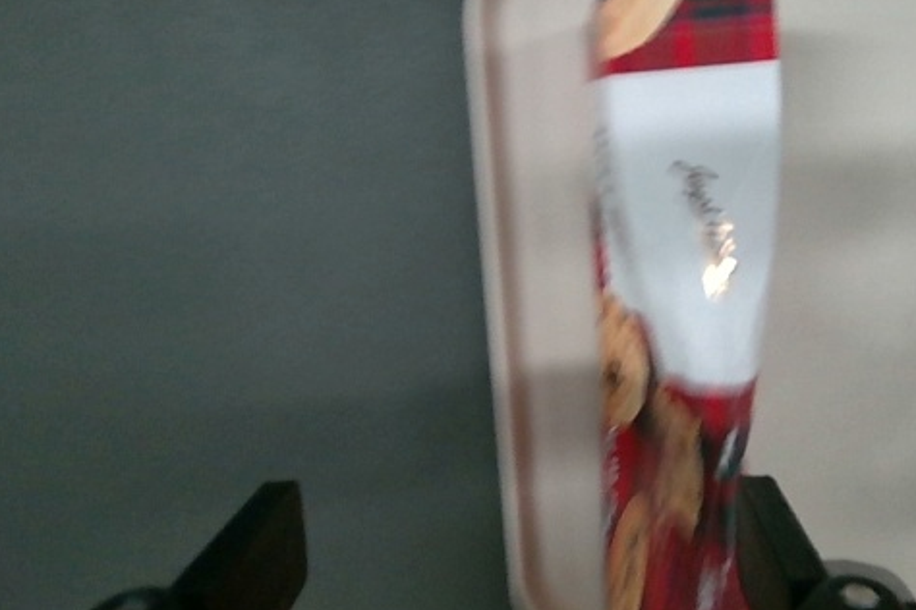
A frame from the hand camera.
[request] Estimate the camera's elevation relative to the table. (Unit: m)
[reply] 0.266 m
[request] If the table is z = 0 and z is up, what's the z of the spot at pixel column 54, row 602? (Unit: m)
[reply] 0.000 m
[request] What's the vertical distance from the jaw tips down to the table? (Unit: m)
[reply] 0.113 m
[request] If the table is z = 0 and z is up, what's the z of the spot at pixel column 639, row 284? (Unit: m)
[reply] 0.081 m
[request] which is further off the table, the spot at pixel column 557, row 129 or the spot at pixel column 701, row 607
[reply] the spot at pixel column 701, row 607
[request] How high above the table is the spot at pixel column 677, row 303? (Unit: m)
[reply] 0.087 m
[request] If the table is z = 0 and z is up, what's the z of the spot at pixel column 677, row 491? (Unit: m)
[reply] 0.085 m
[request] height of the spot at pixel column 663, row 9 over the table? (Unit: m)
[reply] 0.083 m
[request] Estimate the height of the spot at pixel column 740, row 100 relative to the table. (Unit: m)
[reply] 0.086 m
